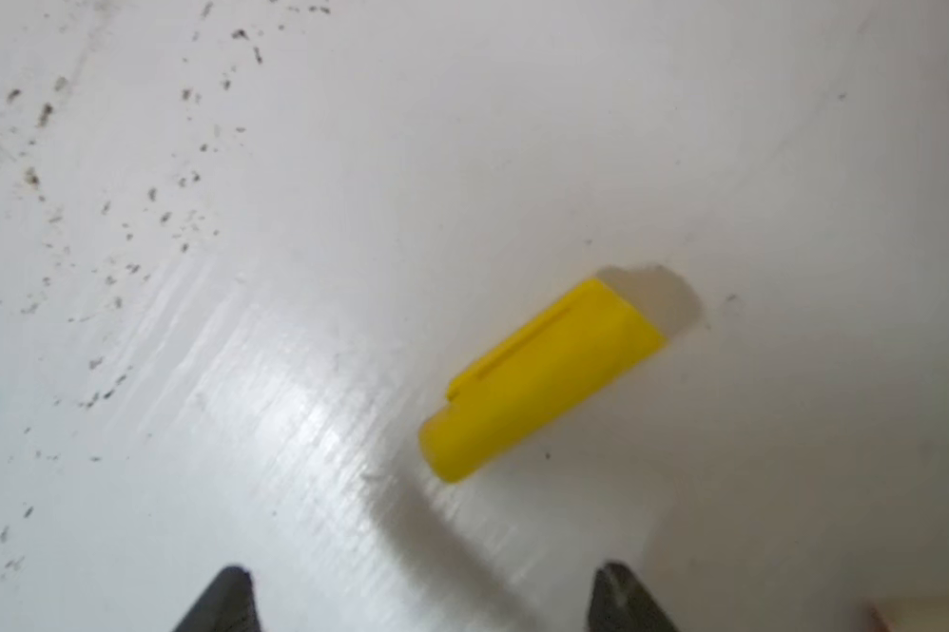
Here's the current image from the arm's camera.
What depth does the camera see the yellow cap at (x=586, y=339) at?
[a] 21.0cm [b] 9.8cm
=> [b]
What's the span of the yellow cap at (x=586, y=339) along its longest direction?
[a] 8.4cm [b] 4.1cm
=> [b]
